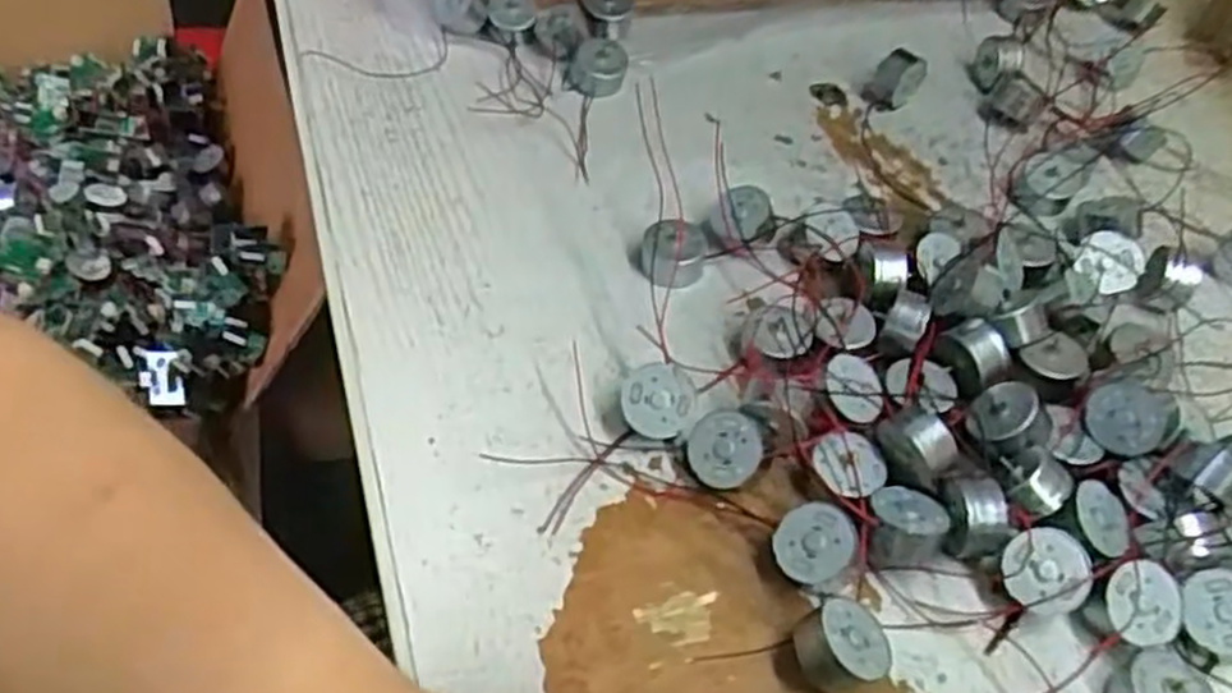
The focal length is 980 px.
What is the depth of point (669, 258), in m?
0.36
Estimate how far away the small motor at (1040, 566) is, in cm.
28.3
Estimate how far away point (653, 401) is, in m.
0.31
